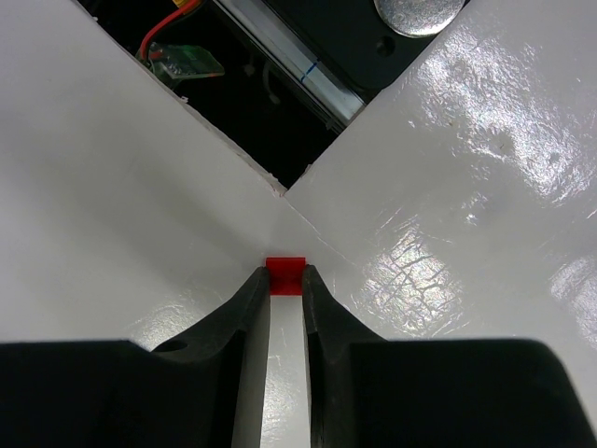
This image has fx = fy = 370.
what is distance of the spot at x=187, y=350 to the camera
6.9 centimetres.
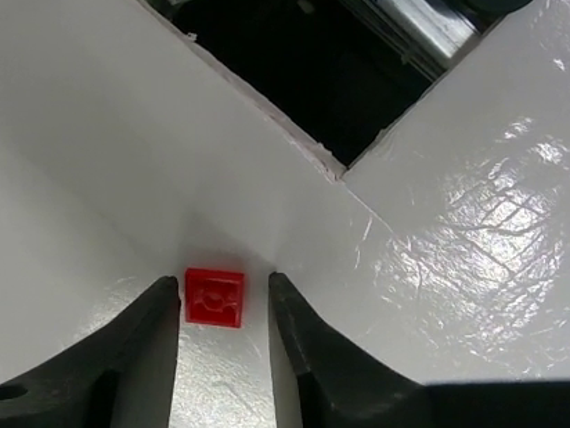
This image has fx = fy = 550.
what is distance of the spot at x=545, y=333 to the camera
15.0 centimetres.
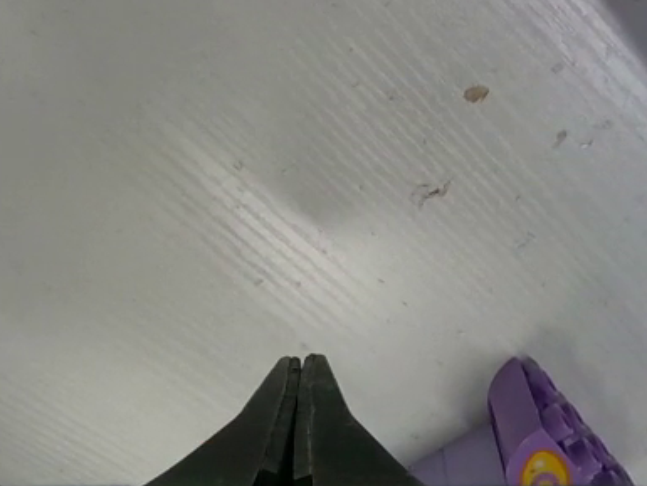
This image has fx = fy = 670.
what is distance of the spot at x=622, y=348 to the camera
19.3 centimetres.
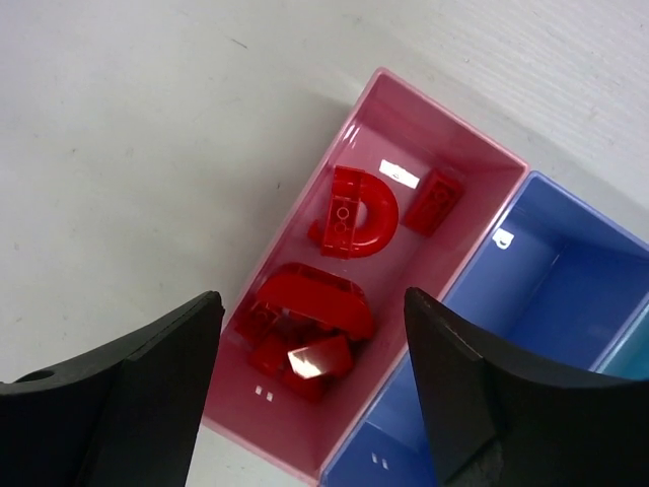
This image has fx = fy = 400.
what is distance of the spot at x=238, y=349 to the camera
23.6 centimetres.
